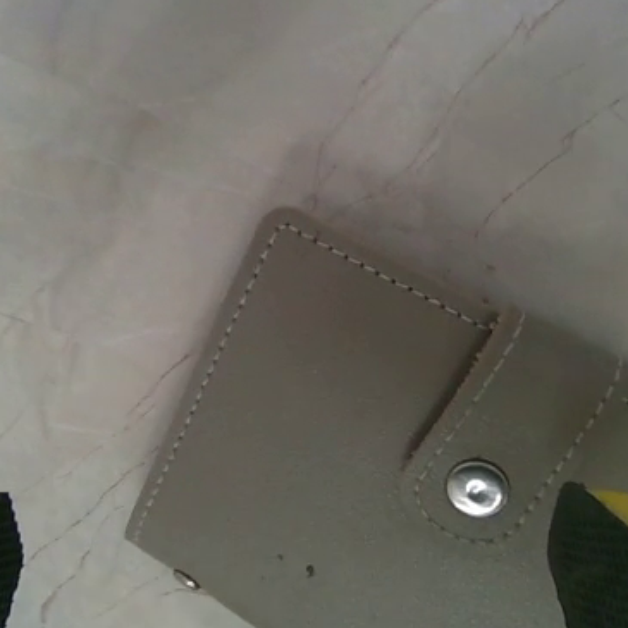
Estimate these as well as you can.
hmm, the flat grey-brown wallet near (403, 496)... left of my hand or right?
Answer:
right
How far ahead of the fingertips, in the direction they point, is the flat grey-brown wallet near (403, 496)?
Answer:
0.023 m
